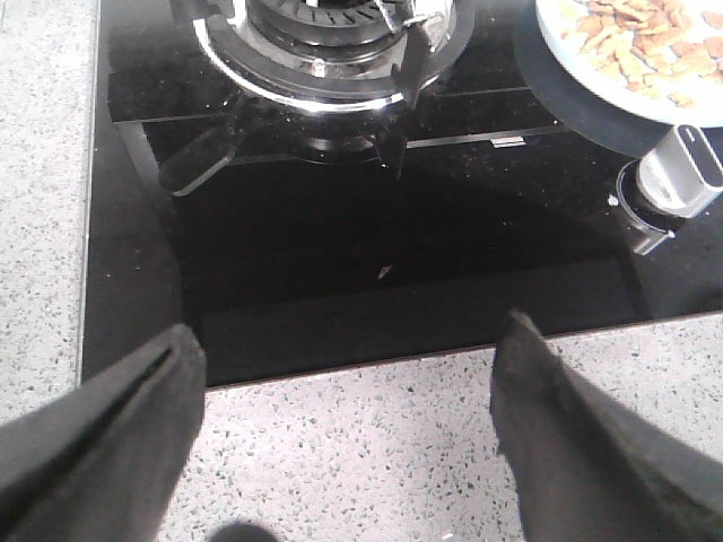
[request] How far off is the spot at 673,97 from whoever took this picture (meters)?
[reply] 0.348 meters
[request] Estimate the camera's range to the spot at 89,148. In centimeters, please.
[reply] 31.1 centimeters
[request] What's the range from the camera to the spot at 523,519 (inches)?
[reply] 4.0 inches
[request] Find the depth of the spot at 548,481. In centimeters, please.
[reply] 9.1 centimeters
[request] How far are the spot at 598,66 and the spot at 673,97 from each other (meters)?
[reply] 0.050 meters
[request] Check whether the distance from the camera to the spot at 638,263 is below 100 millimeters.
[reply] no
